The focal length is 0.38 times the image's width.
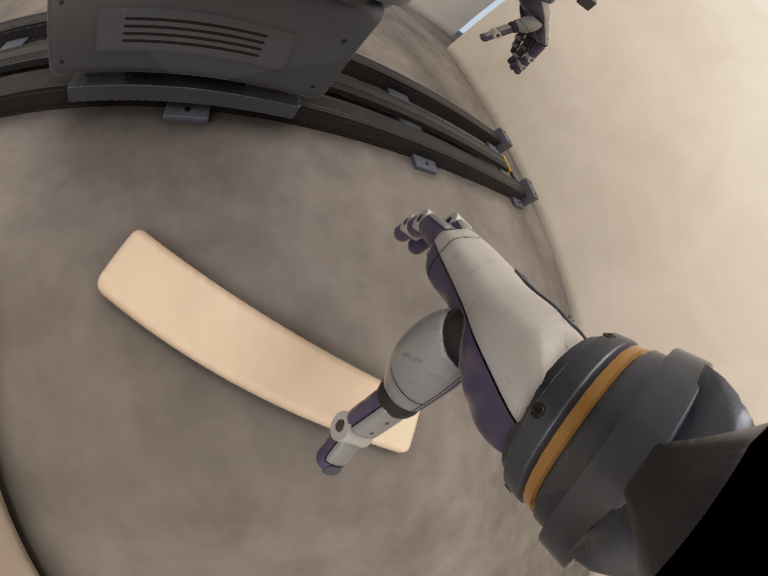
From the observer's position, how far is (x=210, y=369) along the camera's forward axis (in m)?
0.21

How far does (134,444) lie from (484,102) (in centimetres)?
142.9

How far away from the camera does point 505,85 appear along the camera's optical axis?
3.062 feet

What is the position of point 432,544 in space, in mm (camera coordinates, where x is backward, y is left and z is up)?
(-281, -66, -348)

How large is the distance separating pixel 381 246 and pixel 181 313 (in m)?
0.26

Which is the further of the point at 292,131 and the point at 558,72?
the point at 558,72

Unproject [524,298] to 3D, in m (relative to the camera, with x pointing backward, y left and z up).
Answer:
(-0.085, -0.045, -0.003)

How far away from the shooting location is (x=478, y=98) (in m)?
1.02

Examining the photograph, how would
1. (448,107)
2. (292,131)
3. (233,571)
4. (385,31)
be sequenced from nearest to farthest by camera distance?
(233,571) → (292,131) → (448,107) → (385,31)

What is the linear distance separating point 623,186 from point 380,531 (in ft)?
3.46

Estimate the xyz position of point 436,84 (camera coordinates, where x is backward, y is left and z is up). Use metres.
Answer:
(-0.767, -0.169, 0.657)

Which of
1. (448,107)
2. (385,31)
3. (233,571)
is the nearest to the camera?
(233,571)

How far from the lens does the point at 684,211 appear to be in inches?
19.93

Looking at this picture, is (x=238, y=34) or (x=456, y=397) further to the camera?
(x=456, y=397)

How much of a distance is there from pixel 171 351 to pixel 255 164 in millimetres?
231

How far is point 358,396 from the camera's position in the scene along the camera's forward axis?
275 millimetres

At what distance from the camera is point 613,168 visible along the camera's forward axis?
67.7 cm

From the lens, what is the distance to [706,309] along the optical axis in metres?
0.47

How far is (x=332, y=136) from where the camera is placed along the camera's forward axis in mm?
399

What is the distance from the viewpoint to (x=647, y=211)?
60.8 centimetres

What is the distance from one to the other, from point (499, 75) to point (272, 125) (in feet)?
3.69

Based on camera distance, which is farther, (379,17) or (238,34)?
(379,17)

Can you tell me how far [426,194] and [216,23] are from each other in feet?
1.37
